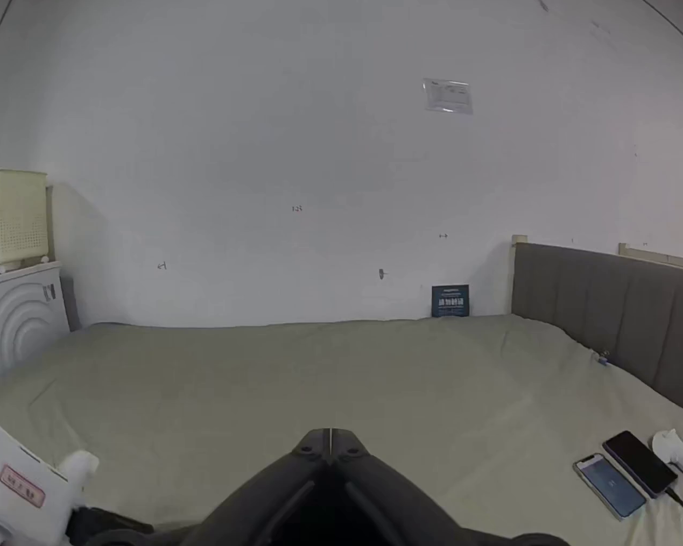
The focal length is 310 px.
**pixel (121, 370) vs pixel (270, 294), which is further away**
Pixel (270, 294)

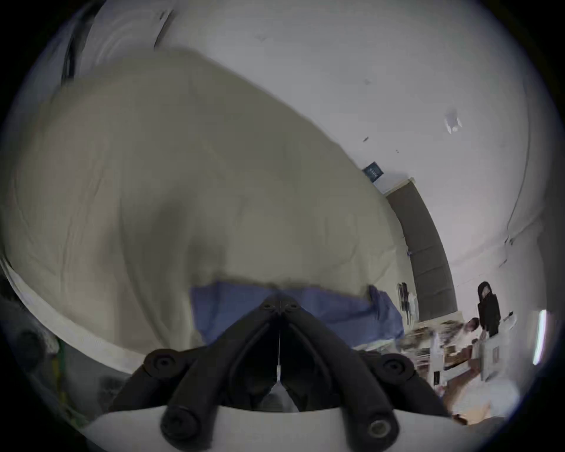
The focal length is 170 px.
**pixel (183, 218) vs pixel (397, 104), which is further away**
Pixel (397, 104)

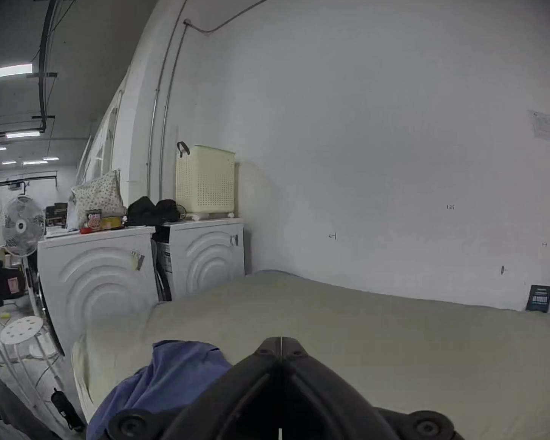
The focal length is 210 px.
**pixel (169, 396) vs pixel (160, 90), which is further away**
Pixel (160, 90)

